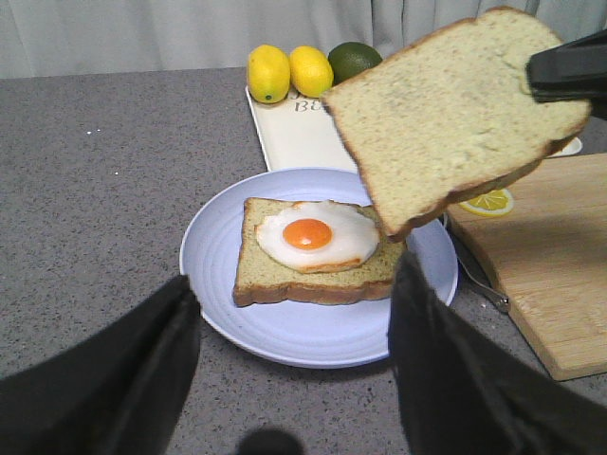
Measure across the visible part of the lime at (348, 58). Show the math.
Real size: about 6.3 cm
Edges: (332, 67), (373, 47)
Size in pixels = sqrt((373 - 332)^2 + (67 - 47)^2) = 46 px
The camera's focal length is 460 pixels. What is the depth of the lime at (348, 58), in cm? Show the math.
Depth = focal length * real size / size in pixels = 460 * 6.3 / 46 = 63.0 cm
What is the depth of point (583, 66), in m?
0.253
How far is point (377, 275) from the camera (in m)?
0.369
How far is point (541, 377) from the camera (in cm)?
7.5
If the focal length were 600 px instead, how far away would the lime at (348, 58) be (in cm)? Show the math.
Depth = focal length * real size / size in pixels = 600 * 6.3 / 46 = 82.2 cm
